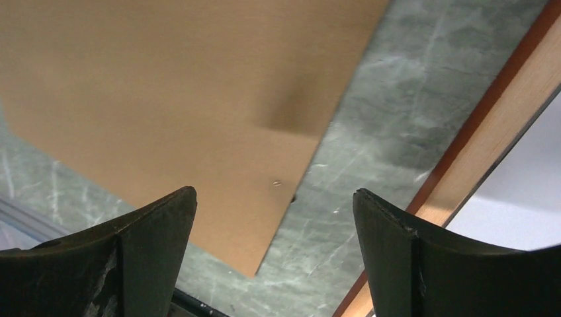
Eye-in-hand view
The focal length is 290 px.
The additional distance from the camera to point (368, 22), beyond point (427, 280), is 2.5 inches.
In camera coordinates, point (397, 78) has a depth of 5.7 inches.
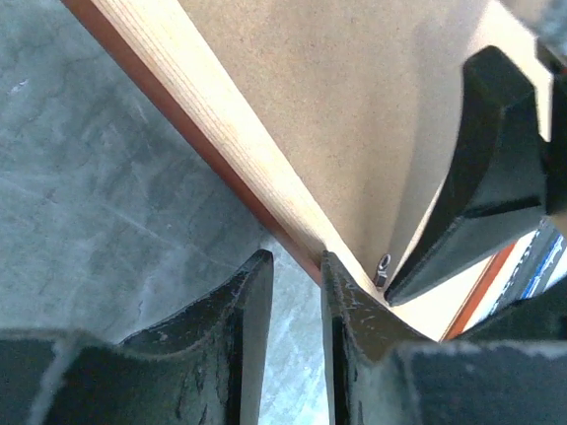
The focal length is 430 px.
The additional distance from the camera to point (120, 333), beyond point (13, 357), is 3.8 inches.
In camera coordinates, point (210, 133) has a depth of 4.2 inches.
